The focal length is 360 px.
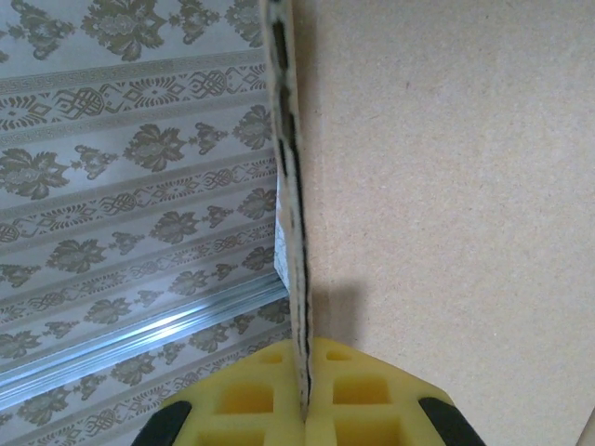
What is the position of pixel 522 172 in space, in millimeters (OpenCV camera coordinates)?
(62, -14, 100)

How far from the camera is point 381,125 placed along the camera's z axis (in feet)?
0.267

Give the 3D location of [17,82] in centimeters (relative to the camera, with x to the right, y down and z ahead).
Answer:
(-26.2, -13.0, 33.3)

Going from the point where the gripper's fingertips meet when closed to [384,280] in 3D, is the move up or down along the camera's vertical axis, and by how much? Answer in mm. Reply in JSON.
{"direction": "up", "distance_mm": 20}

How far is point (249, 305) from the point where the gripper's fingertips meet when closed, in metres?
0.642

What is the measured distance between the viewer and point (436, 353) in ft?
0.373

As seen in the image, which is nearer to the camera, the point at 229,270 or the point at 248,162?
the point at 248,162

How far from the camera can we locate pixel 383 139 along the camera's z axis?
0.082 metres

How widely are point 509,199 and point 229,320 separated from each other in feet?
2.165

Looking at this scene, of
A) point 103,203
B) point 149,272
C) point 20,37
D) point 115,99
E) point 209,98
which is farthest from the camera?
point 149,272

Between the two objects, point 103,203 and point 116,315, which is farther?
point 116,315

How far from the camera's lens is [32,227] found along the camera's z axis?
0.435m

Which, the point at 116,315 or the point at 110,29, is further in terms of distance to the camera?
the point at 116,315

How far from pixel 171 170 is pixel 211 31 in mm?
180

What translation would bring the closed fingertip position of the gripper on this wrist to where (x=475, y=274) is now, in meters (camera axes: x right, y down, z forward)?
(0.051, -0.020, 0.014)

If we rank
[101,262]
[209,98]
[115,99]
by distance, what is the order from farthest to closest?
[101,262]
[209,98]
[115,99]

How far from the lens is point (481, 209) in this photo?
99 millimetres

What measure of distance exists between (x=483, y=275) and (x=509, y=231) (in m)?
0.015

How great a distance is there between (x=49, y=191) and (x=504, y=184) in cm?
47.1

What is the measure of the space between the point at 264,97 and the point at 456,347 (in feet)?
1.354

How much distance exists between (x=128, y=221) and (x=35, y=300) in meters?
0.180

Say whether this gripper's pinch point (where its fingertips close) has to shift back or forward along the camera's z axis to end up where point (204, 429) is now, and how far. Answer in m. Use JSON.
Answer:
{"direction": "back", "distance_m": 0.036}

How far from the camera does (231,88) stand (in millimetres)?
436

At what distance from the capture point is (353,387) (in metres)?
0.073

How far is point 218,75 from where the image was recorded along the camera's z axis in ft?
1.371

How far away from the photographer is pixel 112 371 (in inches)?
24.29

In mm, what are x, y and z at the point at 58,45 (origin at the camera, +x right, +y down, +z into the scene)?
(-222, -162, 329)
